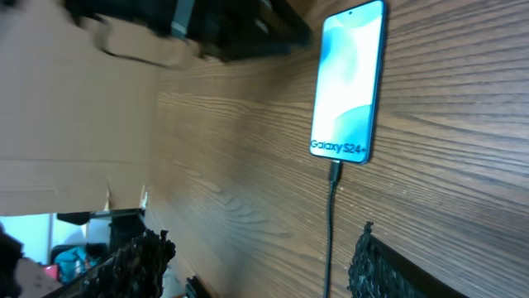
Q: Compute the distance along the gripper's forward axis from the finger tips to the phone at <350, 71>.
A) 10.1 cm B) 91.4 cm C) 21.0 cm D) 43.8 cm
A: C)
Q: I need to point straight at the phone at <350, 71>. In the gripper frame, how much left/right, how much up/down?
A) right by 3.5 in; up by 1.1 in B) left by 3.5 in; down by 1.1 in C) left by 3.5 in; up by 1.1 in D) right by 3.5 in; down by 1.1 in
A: A)
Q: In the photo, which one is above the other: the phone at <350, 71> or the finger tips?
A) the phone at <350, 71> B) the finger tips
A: A)
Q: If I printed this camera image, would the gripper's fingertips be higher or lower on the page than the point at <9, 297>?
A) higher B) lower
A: A)
